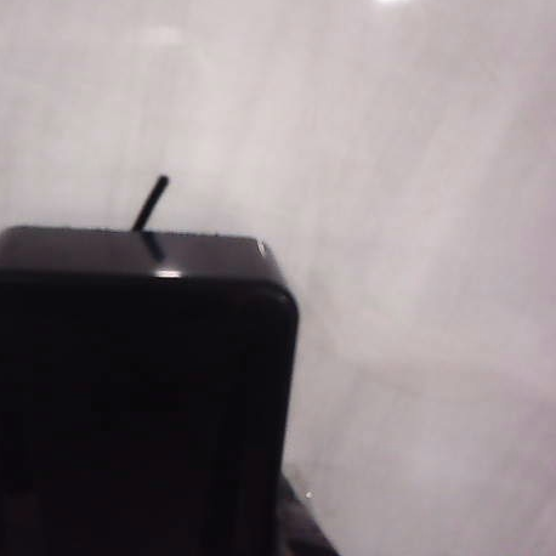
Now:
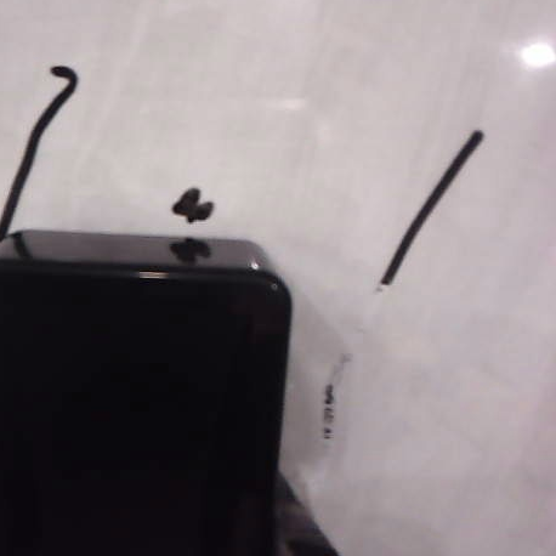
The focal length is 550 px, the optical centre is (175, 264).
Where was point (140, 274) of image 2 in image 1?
moved
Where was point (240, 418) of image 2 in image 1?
moved
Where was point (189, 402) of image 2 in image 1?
moved
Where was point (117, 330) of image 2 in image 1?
moved
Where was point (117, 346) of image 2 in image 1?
moved
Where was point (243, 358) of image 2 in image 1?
moved
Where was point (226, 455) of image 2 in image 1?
moved
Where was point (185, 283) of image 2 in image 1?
moved
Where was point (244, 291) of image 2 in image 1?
moved
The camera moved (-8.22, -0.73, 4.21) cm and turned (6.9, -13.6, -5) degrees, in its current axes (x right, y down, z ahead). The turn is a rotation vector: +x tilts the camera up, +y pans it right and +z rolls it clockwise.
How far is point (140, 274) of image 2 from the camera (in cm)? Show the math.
Same point in image 1: it moved, so can't triangulate
Depth by eye ≈ 9.3 cm
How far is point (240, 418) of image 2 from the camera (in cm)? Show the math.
Same point in image 1: it moved, so can't triangulate
Depth by eye ≈ 9.9 cm
